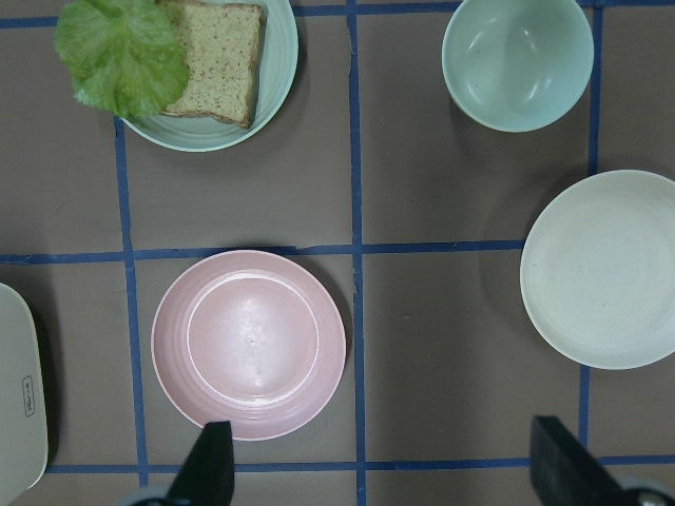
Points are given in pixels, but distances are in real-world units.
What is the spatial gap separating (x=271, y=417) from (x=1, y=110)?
0.430 m

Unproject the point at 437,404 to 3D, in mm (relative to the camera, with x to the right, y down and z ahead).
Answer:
(103, 166, 531)

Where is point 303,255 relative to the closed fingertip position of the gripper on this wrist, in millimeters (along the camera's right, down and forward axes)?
(-53, -55, 356)

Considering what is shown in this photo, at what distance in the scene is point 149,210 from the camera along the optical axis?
0.514 meters

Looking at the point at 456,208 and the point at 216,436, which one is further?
the point at 456,208

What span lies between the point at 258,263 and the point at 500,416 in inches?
12.19

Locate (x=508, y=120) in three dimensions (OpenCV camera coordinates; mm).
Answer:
(162, -128, 474)

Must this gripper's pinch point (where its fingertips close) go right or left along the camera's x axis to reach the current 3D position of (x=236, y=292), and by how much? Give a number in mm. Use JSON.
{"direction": "left", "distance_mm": 124}

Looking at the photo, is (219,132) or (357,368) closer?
(219,132)

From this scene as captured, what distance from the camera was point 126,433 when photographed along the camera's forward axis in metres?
0.542

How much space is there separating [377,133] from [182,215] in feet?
0.723

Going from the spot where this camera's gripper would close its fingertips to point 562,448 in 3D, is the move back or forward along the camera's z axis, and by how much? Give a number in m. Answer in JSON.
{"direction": "back", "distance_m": 0.034}

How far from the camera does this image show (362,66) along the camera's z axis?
1.620ft

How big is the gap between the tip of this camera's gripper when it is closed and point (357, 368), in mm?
375

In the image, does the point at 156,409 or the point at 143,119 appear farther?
the point at 156,409

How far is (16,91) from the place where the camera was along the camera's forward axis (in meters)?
0.502

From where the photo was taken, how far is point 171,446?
543 millimetres

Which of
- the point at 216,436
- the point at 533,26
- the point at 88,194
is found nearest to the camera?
the point at 216,436

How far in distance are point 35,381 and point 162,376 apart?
5.02 inches

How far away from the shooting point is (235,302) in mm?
522

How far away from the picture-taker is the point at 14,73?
500 millimetres

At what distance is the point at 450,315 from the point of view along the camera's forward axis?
52.0 centimetres

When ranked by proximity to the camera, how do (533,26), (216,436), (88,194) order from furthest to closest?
(88,194) → (533,26) → (216,436)

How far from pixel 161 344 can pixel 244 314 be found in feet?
0.305

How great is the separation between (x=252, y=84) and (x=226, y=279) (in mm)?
200

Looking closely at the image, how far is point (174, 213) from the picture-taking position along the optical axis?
514 mm

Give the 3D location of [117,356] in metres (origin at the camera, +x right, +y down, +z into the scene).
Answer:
(-0.245, 0.115, 0.533)
